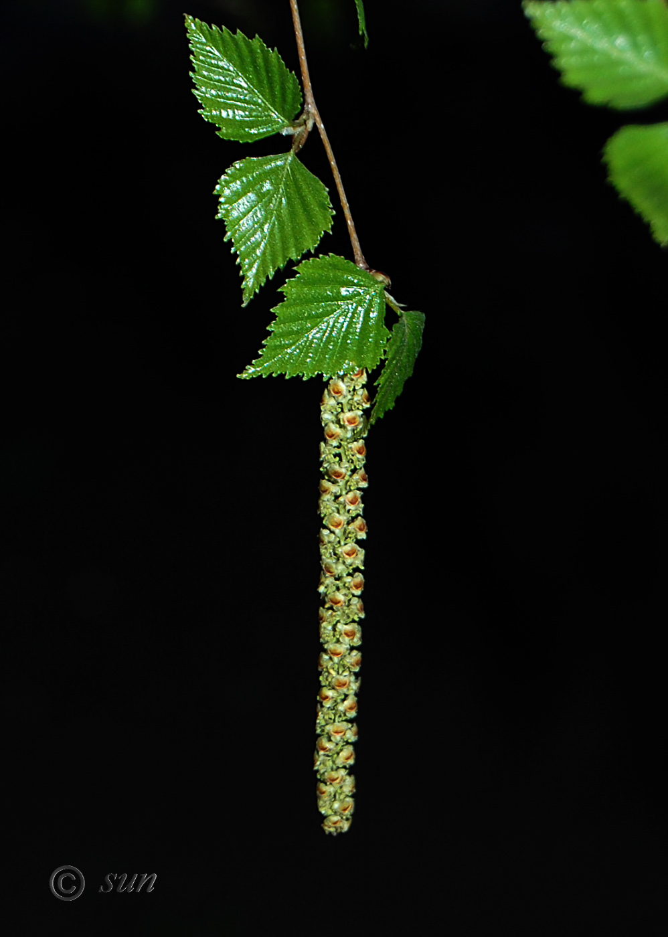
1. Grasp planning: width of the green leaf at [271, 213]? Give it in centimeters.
It measures about 1.8 cm.
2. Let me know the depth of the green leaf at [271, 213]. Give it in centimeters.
I'd say 21.0 cm.
